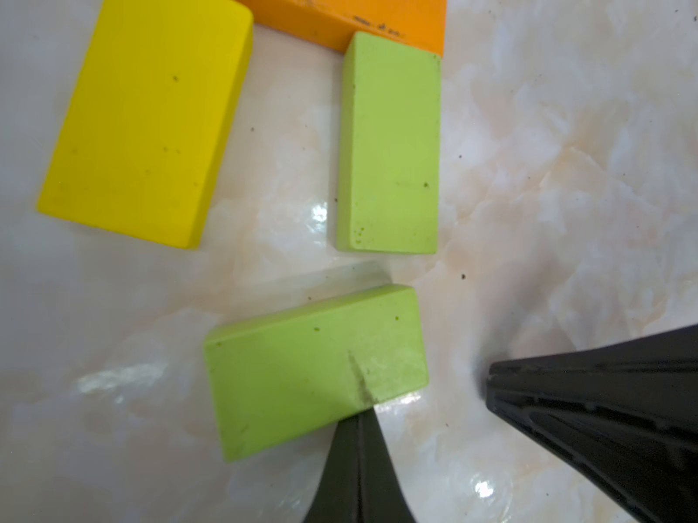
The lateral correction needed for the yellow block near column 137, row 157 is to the left.
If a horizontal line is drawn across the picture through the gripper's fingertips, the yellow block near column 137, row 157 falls above it.
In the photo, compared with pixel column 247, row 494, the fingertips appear higher.
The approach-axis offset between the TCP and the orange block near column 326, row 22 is 4 cm.
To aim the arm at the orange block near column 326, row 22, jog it 1 cm to the left and 11 cm up.
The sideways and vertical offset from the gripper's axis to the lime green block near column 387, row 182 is 1 cm to the right and 7 cm up.
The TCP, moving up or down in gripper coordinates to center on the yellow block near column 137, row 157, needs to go 8 cm up.
